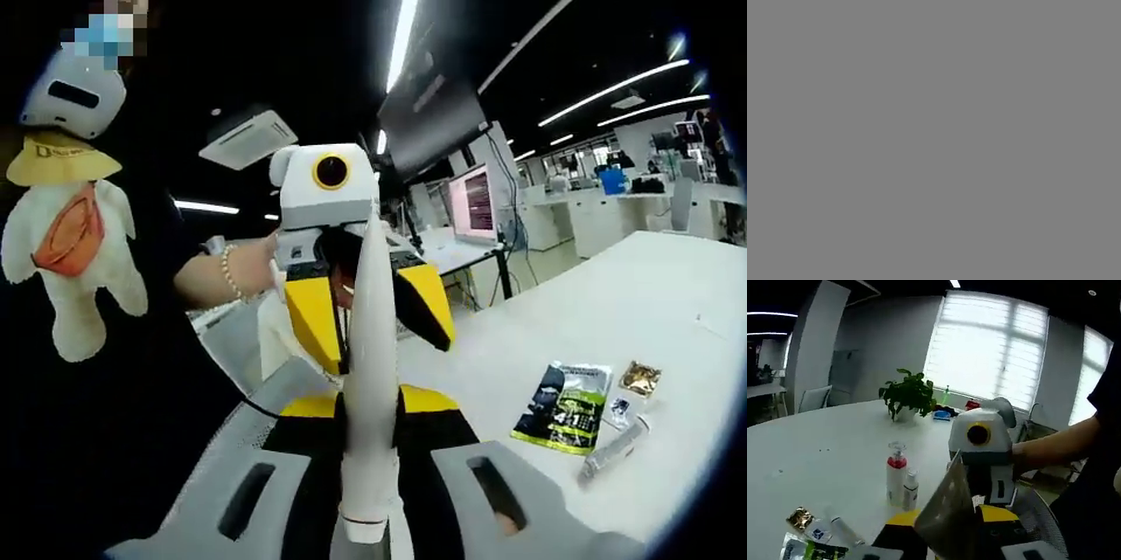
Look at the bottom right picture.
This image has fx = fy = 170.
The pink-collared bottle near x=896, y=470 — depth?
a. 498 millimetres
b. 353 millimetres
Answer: b
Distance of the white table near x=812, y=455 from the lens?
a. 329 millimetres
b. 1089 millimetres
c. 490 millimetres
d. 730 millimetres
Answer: c
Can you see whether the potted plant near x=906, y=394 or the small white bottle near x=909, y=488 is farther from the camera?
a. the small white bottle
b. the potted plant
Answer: b
